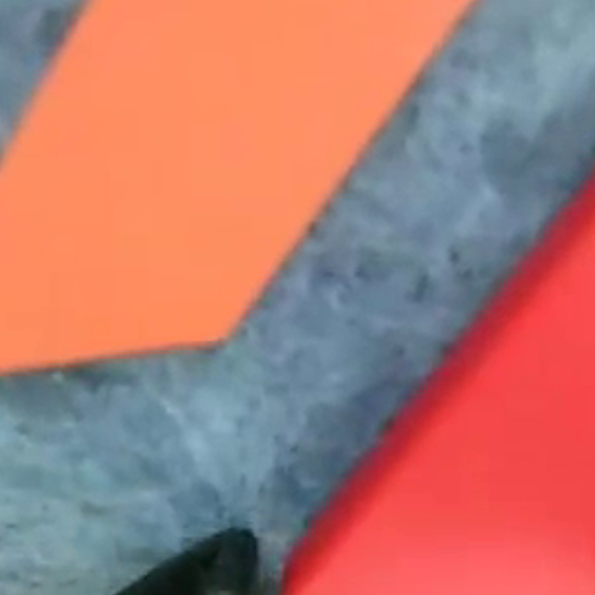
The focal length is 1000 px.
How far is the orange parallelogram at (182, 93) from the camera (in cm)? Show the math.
True size ≈ 2.5 cm
Opposite edges: (79, 18), (326, 198)
Apparent size = √((326 − 79)² + (198 − 18)²) = 306 px
Depth = focal length × true size ÷ apparent size = 1000 × 2.5 ÷ 306 = 8.2 cm
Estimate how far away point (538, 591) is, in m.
0.105
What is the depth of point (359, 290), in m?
0.100
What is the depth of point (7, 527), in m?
0.114
